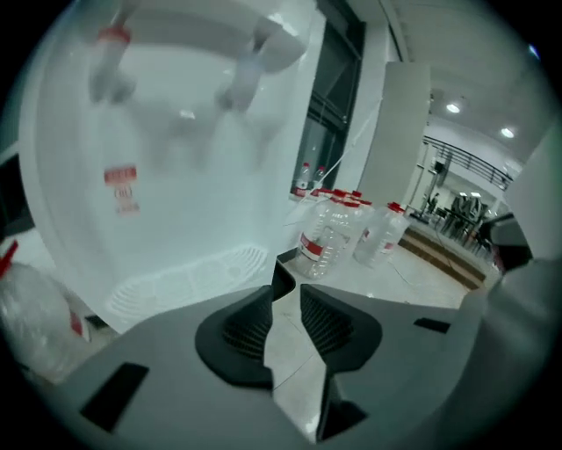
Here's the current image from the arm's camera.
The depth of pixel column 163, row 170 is 10.1 cm.
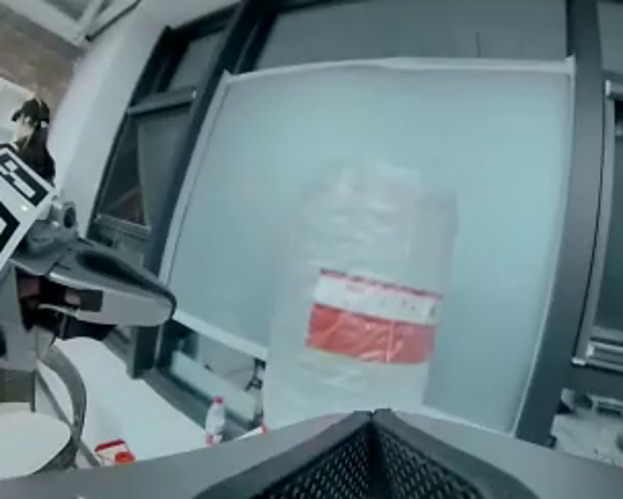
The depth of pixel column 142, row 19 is 188.4 cm.
